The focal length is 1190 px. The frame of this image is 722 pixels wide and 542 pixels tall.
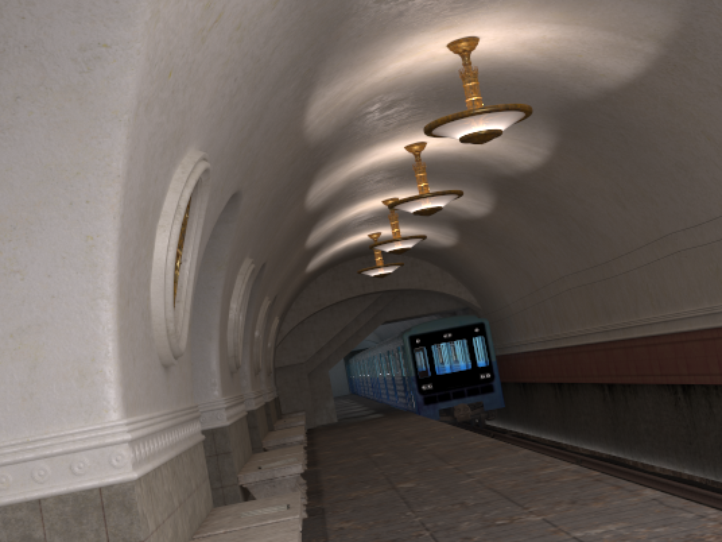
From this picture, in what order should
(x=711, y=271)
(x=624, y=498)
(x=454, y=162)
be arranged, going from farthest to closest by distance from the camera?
(x=454, y=162), (x=711, y=271), (x=624, y=498)

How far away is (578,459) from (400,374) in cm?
1258

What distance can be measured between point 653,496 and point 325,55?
4012mm

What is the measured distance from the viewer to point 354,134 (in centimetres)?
1327

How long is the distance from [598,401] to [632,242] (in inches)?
216

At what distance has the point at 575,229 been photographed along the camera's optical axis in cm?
1784

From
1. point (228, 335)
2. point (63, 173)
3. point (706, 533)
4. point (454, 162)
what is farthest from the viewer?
point (454, 162)

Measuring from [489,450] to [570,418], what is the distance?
9.11m

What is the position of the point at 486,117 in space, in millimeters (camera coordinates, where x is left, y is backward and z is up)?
(-1106, -10418, 1341)

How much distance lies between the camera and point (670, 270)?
14.9 m

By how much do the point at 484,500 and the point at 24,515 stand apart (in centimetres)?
545

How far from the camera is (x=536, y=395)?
2623 cm

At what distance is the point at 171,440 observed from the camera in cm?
661

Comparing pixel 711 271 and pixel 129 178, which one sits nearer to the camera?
pixel 129 178

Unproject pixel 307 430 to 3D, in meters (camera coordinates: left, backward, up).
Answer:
(1.31, -29.96, -3.98)

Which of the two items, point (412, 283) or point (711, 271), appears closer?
point (711, 271)

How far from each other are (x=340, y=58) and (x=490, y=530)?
3.82 m

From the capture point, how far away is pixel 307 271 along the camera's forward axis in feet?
84.5

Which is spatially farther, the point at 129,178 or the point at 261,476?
the point at 261,476

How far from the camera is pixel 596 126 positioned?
13.3 m

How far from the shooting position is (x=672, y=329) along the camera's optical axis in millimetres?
15399

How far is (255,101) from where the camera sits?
808 centimetres

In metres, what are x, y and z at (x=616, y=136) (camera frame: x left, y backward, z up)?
(-2.87, -13.27, 1.51)
